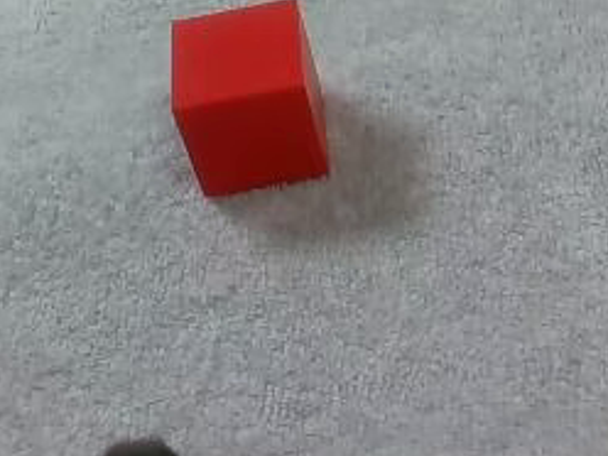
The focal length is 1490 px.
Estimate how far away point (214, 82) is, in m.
0.424
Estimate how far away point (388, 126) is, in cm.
45.5
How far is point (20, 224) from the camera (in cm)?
45.5
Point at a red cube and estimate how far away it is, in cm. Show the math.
Location: (246, 91)
Endpoints: (228, 10), (262, 186)
Apparent size = √((262 − 228)² + (186 − 10)²) = 179 px
Real size ≈ 5.3 cm
Distance from the camera = focal length × real size ÷ apparent size = 1490 × 5.3 ÷ 179 = 44.1 cm
